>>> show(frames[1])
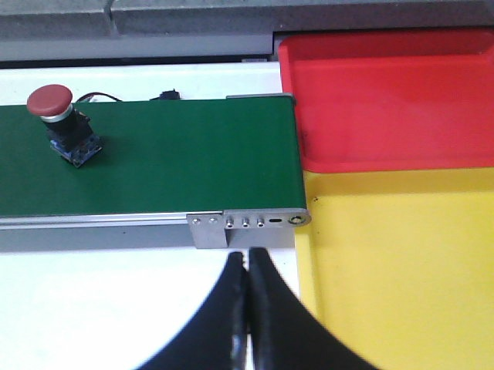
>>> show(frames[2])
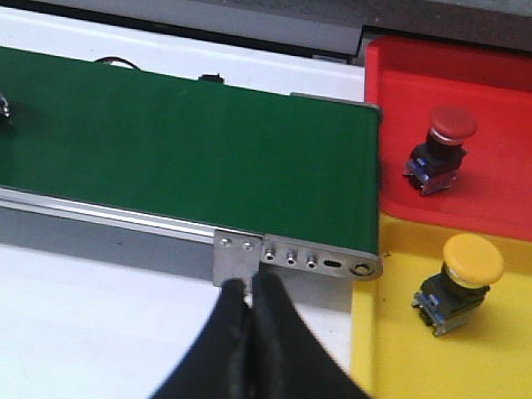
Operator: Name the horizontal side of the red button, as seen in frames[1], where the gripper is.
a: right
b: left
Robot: a
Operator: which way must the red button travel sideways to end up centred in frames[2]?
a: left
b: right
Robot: a
